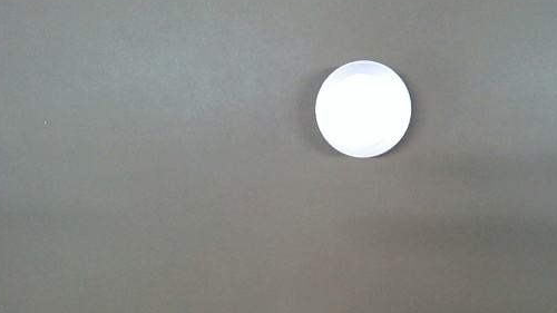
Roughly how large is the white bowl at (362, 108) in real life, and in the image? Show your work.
Real size ≈ 12.5 cm
Edge pixels: (363, 60), (363, 157)
Size in the image = 157 - 60 = 97 px
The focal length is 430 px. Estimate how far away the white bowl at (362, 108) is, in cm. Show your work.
Distance = focal length × real size / size in the image = 430 × 12.5 / 97 = 55.4 cm
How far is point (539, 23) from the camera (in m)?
0.562
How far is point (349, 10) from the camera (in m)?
0.567
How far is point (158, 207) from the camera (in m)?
0.613
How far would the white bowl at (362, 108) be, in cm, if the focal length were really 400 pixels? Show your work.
Distance = focal length × real size / size in the image = 400 × 12.5 / 97 = 51.5 cm
